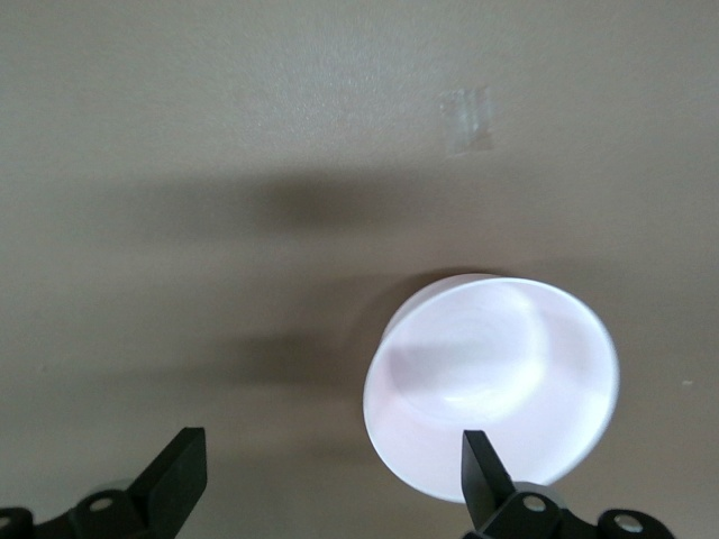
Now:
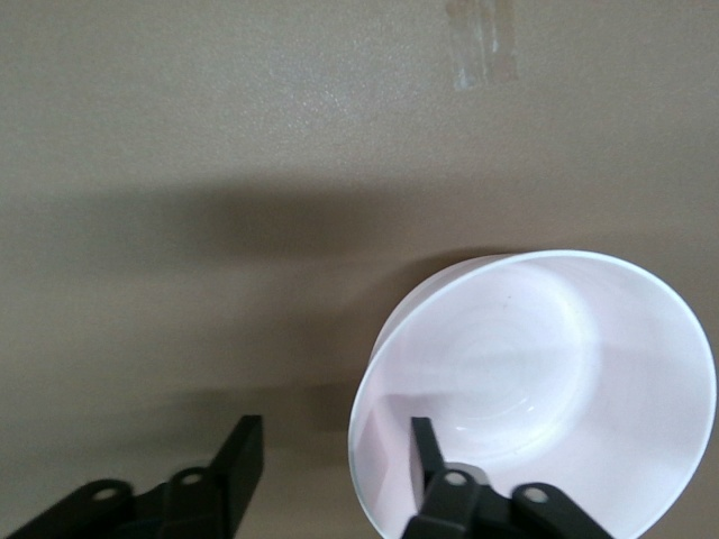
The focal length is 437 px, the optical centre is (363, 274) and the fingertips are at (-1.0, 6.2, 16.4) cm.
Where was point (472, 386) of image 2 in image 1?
[454, 366]
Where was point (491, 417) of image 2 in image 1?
[467, 389]
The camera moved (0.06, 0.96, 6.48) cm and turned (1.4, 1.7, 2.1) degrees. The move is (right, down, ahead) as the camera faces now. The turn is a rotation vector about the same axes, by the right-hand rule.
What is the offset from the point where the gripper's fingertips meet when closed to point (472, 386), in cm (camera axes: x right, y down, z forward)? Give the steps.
Same point in image 1: (454, 366)
Lens distortion: small
Corrected for the turn = (454, 366) rotated by (-1.4, -1.7, -2.1) degrees = (444, 373)
Shift in x = 444 - 472 = -28 px
Pixels from centre = 444 - 363 = 81 px
Depth = (focal length * move right - pixels from centre * move ahead) / shift = (437 * 0.06 - 81 * 6.48) / (-28) = (26.22 - 524.88) / (-28) = -498.66 / (-28) = 17.8 cm
Right of the camera = (x - centre x) * depth / focal length = (472 - 363) * 17.8 / 437 = 4.4 cm
Down from the camera = (y - centre y) * depth / focal length = (386 - 274) * 17.8 / 437 = 4.6 cm
Offset = (right, down, depth) - fingertips = (4.4, 4.6, 17.8) - (-1.0, 6.2, 16.4) = (5.4, -1.6, 1.4) cm
If I closed now, would that point be between the fingertips? no
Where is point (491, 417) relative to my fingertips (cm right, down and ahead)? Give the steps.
Same point in image 1: (467, 389)
Lens distortion: small
Corrected for the turn = (467, 389) rotated by (-1.4, -1.7, -2.1) degrees = (458, 396)
Shift in x = 458 - 491 = -33 px
Pixels from centre = 458 - 363 = 95 px
Depth = (focal length * move right - pixels from centre * move ahead) / shift = (437 * 0.06 - 95 * 6.48) / (-33) = (26.22 - 615.6) / (-33) = -589.38 / (-33) = 17.9 cm
Right of the camera = (x - centre x) * depth / focal length = (491 - 363) * 17.9 / 437 = 5.2 cm
Down from the camera = (y - centre y) * depth / focal length = (417 - 274) * 17.9 / 437 = 5.9 cm
Offset = (right, down, depth) - fingertips = (5.2, 5.9, 17.9) - (-1.0, 6.2, 16.4) = (6.2, -0.3, 1.5) cm
If I closed now, would that point be between the fingertips? no
